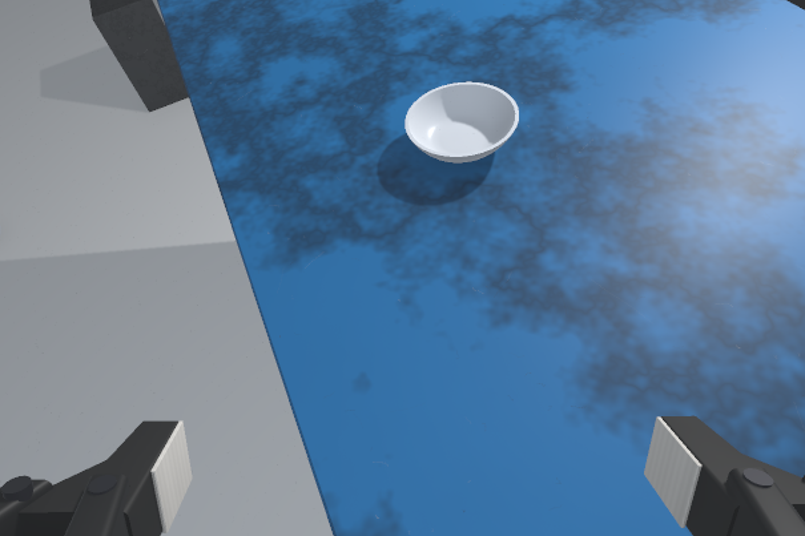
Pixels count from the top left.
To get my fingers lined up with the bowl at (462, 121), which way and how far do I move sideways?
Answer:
right by 2.6 in
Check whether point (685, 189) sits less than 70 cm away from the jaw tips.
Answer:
yes
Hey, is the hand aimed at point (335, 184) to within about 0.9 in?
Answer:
no
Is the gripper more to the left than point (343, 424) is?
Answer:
no
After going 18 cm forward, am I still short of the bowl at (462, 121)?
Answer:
yes
